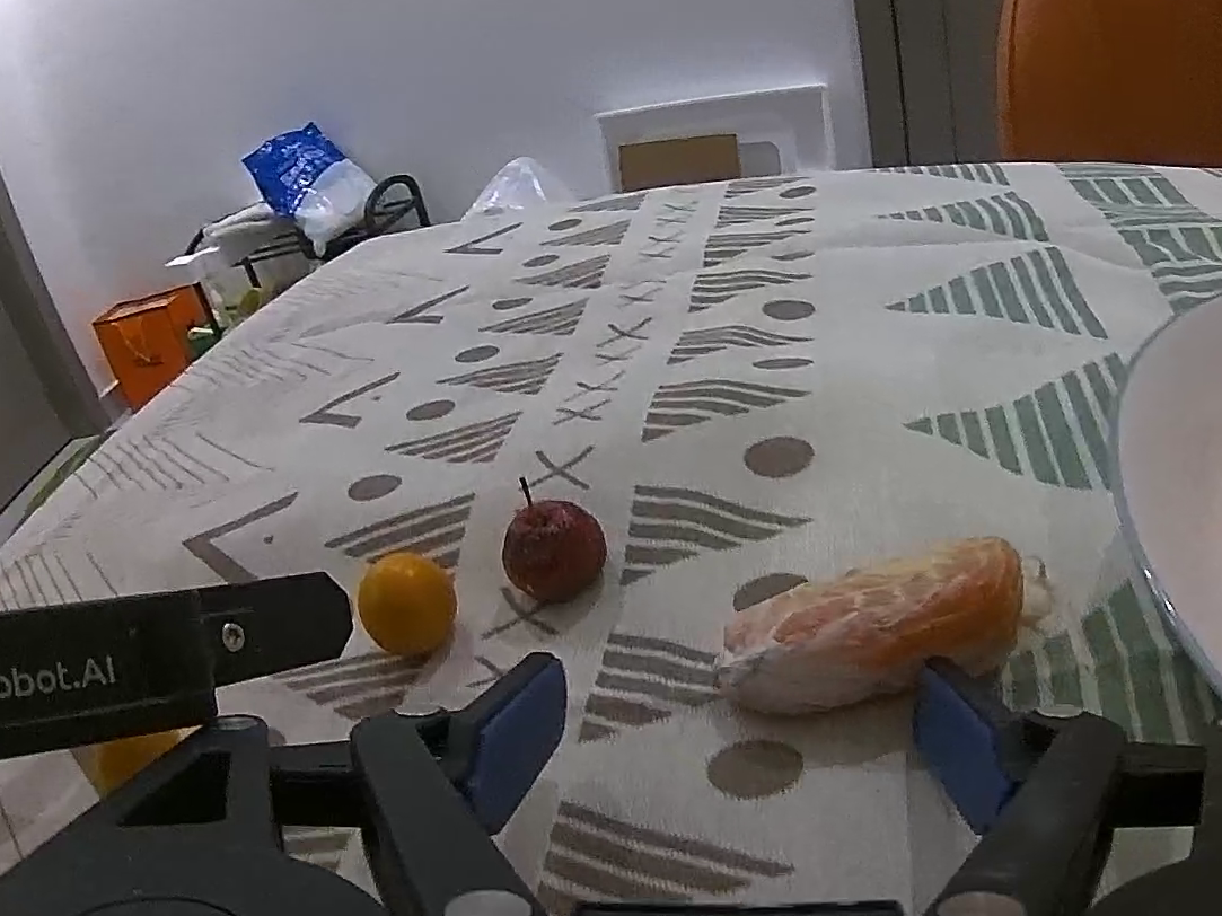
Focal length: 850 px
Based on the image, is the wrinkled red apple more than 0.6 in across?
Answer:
Yes.
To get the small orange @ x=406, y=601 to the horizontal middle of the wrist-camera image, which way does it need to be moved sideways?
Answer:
Right.
